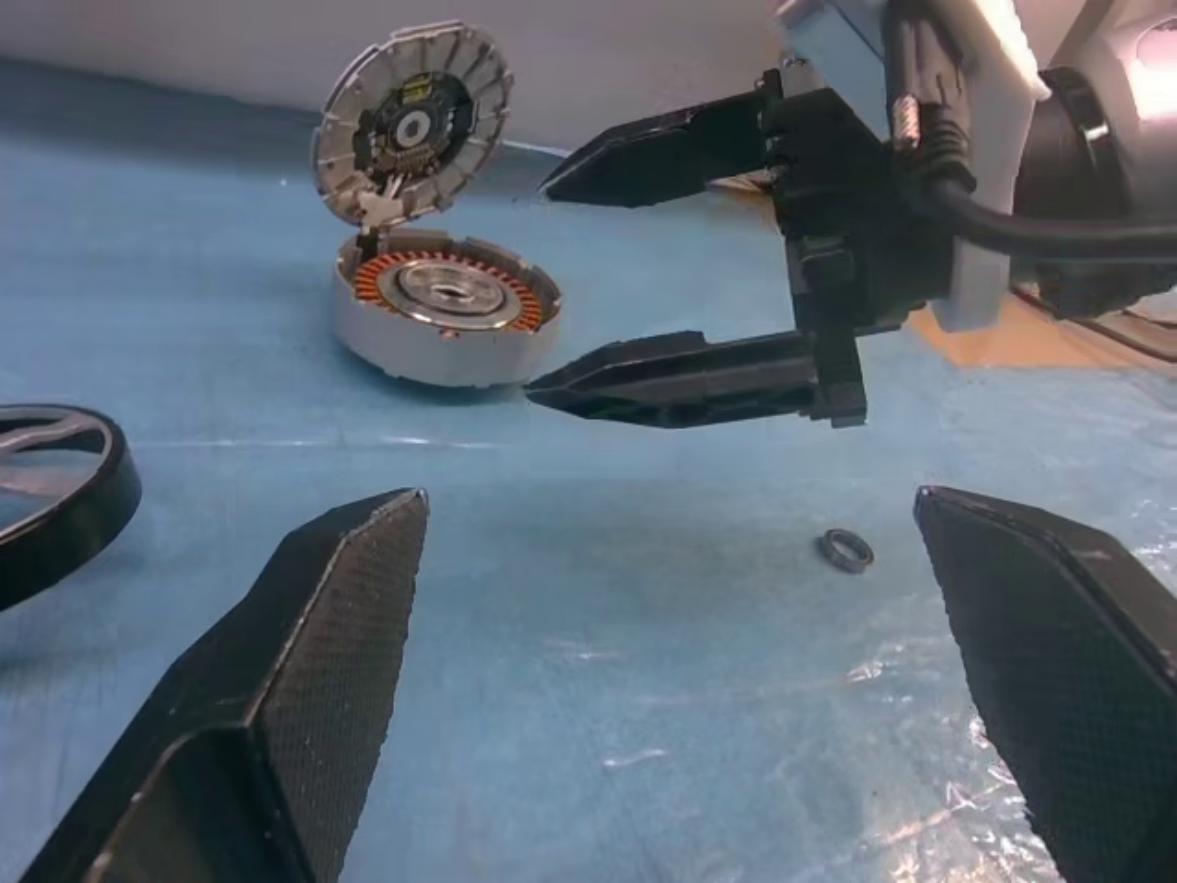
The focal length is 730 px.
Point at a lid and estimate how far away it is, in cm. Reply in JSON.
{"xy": [414, 111], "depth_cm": 28.6}
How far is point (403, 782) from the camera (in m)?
0.166
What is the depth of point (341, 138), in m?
0.269
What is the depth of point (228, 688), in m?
0.061
